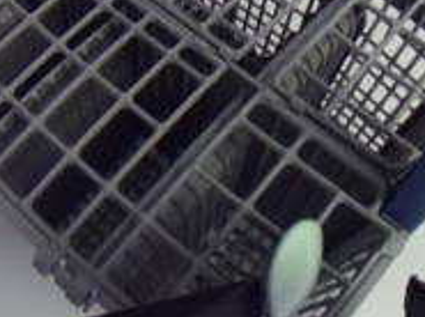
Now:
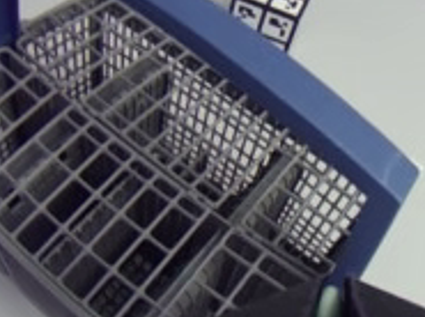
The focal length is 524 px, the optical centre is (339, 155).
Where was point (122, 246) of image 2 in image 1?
[89, 119]
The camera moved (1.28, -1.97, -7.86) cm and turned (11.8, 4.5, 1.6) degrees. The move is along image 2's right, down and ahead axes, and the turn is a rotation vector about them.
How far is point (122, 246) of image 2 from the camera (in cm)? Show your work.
Same point in image 1: (89, 119)
Lens distortion: too large to triangulate
Depth ≈ 21.1 cm
